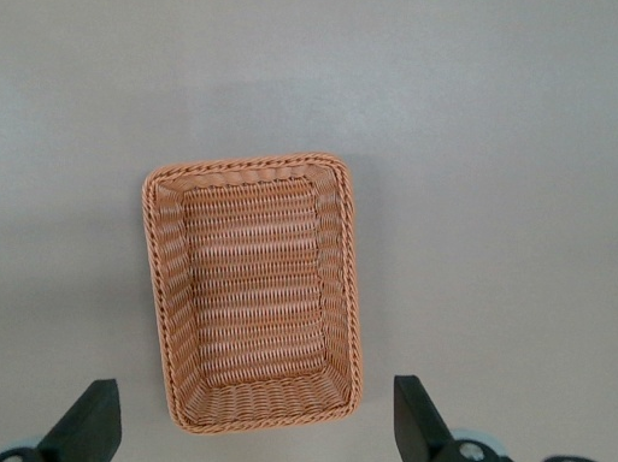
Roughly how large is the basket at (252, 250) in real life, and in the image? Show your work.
True size ~ 33.1 cm
Edge pixels: (244, 159), (268, 426)
Apparent size = sqrt((268 - 244)**2 + (426 - 159)**2) = 268 px
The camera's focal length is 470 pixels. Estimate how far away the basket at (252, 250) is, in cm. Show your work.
Distance from the camera = focal length * true size / apparent size = 470 * 33.1 / 268 = 58.0 cm
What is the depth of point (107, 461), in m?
0.137
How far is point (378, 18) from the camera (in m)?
0.571
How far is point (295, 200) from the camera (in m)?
0.594
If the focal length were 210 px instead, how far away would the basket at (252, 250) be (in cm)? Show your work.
Distance from the camera = focal length * true size / apparent size = 210 * 33.1 / 268 = 25.9 cm
